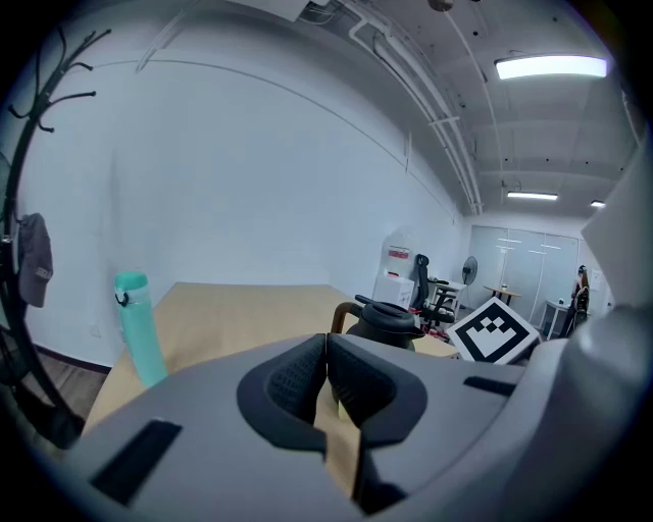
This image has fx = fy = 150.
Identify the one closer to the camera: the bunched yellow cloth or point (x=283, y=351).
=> Bunched yellow cloth not visible.
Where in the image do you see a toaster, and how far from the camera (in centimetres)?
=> No toaster in this image.
